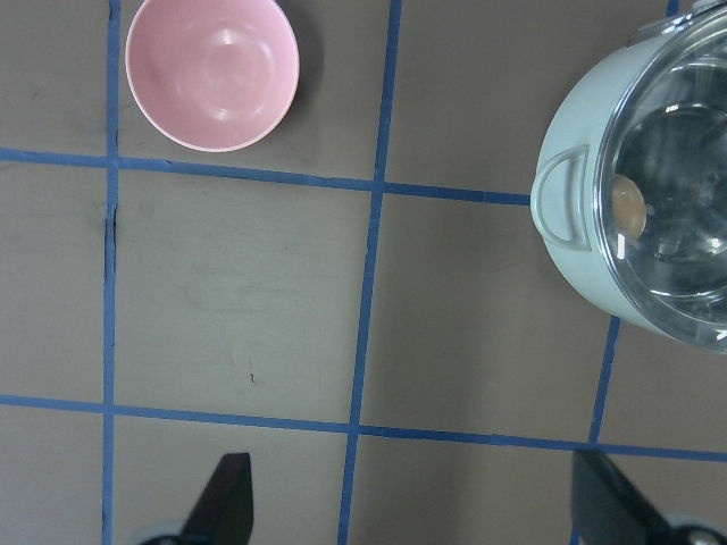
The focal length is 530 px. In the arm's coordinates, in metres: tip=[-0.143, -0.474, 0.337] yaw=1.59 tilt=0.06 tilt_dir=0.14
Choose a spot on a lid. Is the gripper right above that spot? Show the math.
Lid: at (662, 158)
Going straight down, the gripper lands at: (377, 277)
Error right in the picture ≈ 0.240 m
Error up in the picture ≈ 0.104 m
Picture right, in the arm's axes = (cos(yaw), sin(yaw)) = (cos(1.59), sin(1.59)) = (-0.019, 1.000)
Picture up, in the arm's axes = (-sin(yaw), cos(yaw)) = (-1.000, -0.019)
Move = error right · picture right + error up · picture up = 0.240 · (-0.019, 1.000) + 0.104 · (-1.000, -0.019) = (-0.109, 0.238) m
New position = tip + move = (-0.143, -0.474) + (-0.109, 0.238) = (-0.252, -0.236) m
Distance to move = √((-0.109)² + 0.238²) = 0.262 m
Lined up (within 0.02 m)? 0.262 ≥ 0.02, so no
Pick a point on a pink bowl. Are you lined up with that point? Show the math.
Pink bowl: at (210, 63)
Going straight down, the gripper lands at: (377, 277)
Error right in the picture ≈ -0.142 m
Error up in the picture ≈ 0.191 m
Picture right, in the arm's axes = (cos(yaw), sin(yaw)) = (cos(1.59), sin(1.59)) = (-0.019, 1.000)
Picture up, in the arm's axes = (-sin(yaw), cos(yaw)) = (-1.000, -0.019)
Move = error right · picture right + error up · picture up = -0.142 · (-0.019, 1.000) + 0.191 · (-1.000, -0.019) = (-0.188, -0.146) m
New position = tip + move = (-0.143, -0.474) + (-0.188, -0.146) = (-0.331, -0.620) m
Distance to move = √((-0.188)² + (-0.146)²) = 0.238 m
Lined up (within 0.02 m)? 0.238 ≥ 0.02, so no
